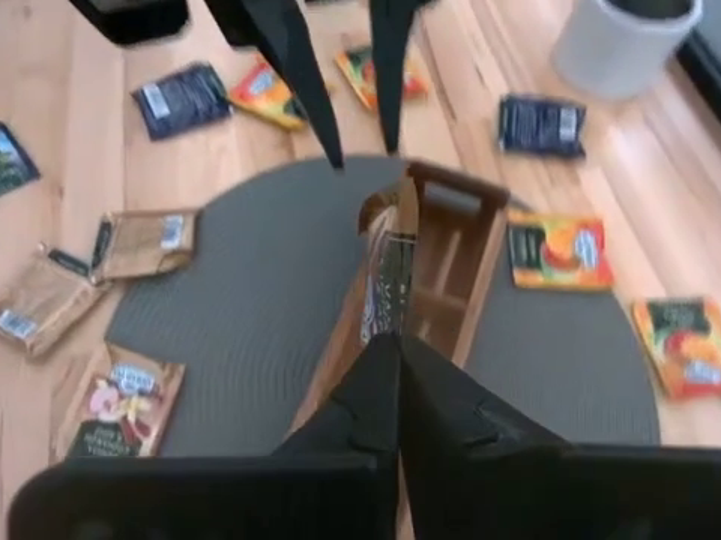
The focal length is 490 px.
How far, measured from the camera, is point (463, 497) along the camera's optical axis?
0.202 feet

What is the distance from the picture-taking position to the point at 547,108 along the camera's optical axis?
430 millimetres

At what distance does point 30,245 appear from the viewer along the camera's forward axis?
353mm

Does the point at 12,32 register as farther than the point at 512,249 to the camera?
Yes

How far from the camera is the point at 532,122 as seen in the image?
425mm

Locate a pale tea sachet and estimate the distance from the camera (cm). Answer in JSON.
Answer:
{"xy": [382, 285], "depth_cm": 12.6}

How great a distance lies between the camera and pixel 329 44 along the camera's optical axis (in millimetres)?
463

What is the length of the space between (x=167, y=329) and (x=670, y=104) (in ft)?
1.57

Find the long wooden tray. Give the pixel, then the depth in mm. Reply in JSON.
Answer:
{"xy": [451, 264], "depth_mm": 357}

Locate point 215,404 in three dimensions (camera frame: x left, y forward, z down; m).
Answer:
(0.094, 0.311, 0.087)

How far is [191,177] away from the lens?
388 mm

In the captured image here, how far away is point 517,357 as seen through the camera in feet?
1.11

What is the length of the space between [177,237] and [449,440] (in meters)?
0.32

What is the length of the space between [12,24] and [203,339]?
0.38m

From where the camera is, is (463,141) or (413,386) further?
(463,141)

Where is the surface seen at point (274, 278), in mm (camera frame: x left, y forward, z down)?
(63, 353, 6)

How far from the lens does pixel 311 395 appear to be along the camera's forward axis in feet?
0.89

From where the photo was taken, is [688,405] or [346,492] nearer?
[346,492]

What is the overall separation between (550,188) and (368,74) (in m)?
0.19
